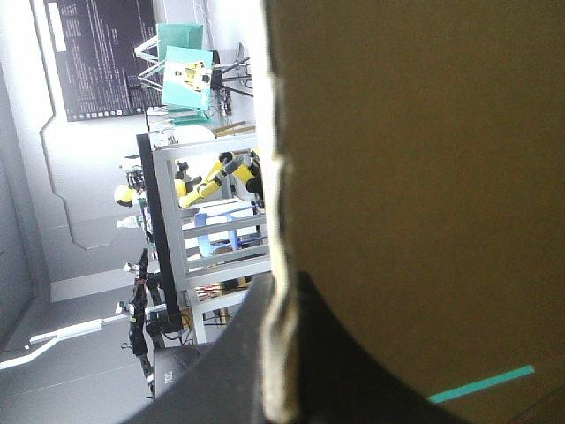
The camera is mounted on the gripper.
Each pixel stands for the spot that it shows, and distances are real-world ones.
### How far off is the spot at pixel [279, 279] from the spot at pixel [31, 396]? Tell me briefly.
Just about 13.1 feet.

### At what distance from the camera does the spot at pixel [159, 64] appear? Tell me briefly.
It's about 9.3 feet away.

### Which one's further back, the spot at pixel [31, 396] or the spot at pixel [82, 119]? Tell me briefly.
The spot at pixel [82, 119] is further away.

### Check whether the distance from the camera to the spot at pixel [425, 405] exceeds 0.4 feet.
no

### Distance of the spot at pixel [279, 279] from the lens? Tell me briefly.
0.4 feet.

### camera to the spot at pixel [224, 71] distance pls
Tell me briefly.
I'd estimate 11.5 feet.

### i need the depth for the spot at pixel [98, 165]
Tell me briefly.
Maybe 14.9 feet.

